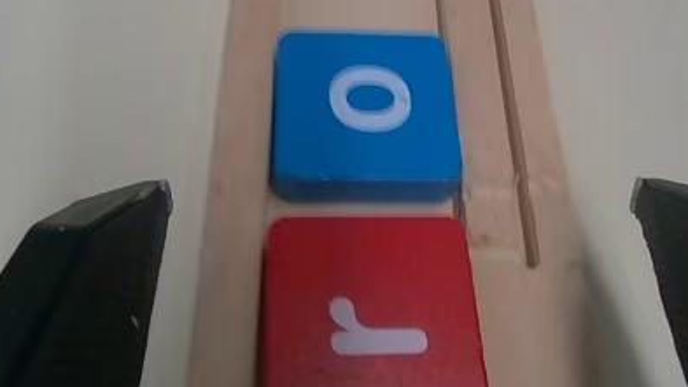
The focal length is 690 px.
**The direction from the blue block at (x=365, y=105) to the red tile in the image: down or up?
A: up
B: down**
B

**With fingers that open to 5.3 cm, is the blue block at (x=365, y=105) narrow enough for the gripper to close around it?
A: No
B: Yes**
B

